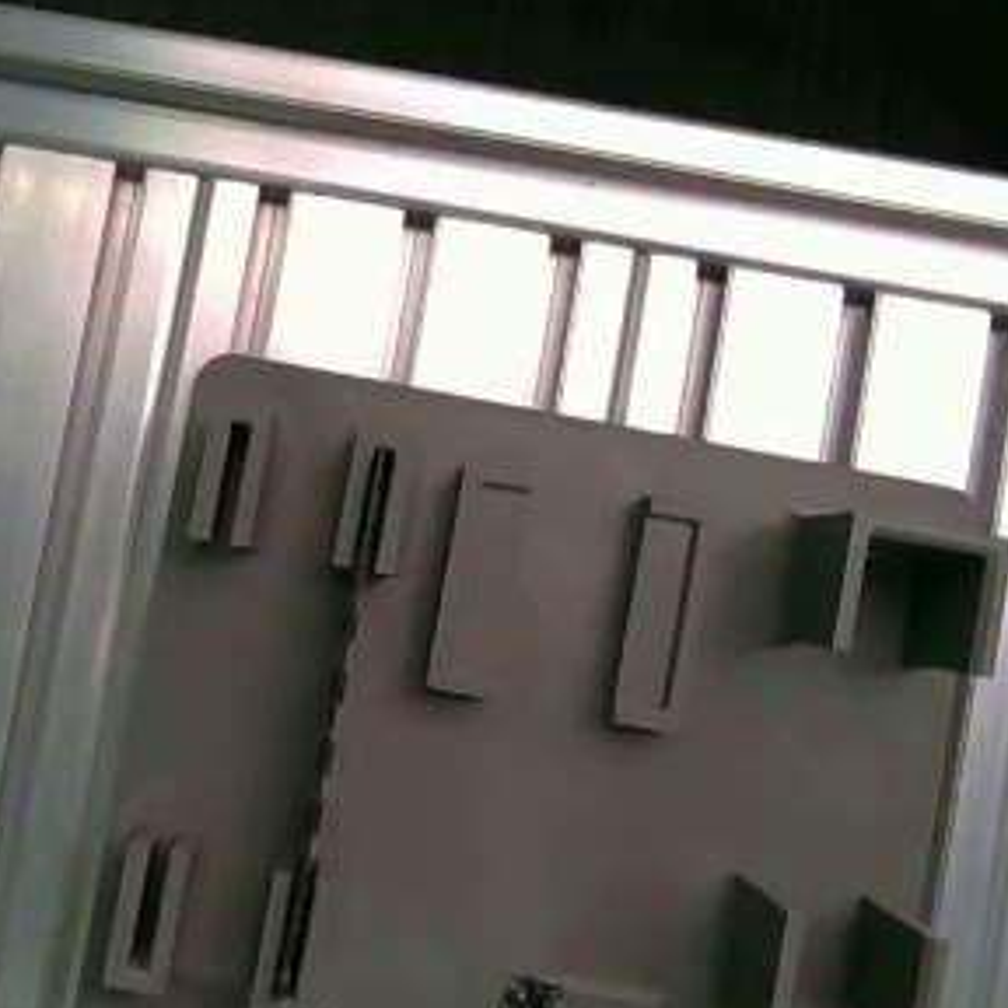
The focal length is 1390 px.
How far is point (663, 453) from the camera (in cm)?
36.1
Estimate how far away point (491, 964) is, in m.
0.354
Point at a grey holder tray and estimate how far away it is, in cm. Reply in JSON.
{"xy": [575, 705], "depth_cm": 35.7}
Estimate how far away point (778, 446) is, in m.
0.366
